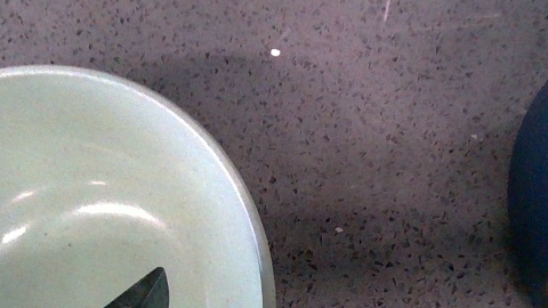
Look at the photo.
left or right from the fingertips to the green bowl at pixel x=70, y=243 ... Left.
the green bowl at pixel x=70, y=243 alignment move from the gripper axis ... Left 9 cm and down 3 cm.
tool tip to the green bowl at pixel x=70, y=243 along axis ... 5 cm.
